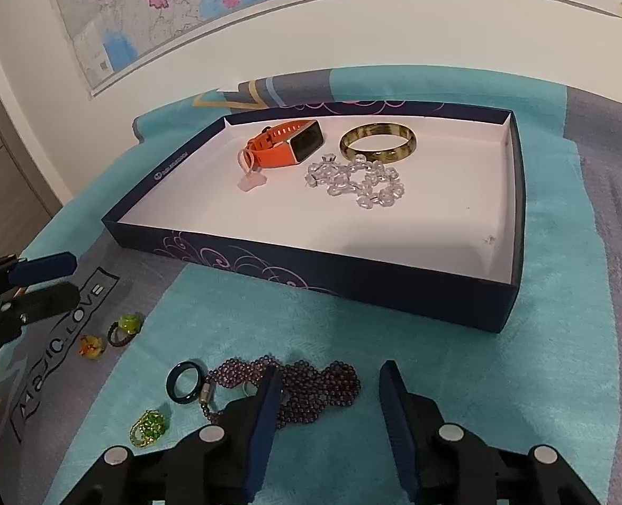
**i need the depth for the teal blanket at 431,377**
Estimated at 11.4 centimeters.

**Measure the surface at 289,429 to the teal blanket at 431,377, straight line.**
They're about 6.0 centimeters apart.

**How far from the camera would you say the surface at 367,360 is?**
12.7 centimeters or so.

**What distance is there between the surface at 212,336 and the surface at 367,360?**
Roughly 8.1 centimeters.

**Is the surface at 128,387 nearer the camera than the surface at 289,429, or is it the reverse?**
That's the surface at 289,429.

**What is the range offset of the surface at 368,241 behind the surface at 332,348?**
The gap is 4.1 centimeters.

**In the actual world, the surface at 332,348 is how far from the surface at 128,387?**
Close to 11.6 centimeters.

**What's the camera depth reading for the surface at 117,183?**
It's 39.6 centimeters away.

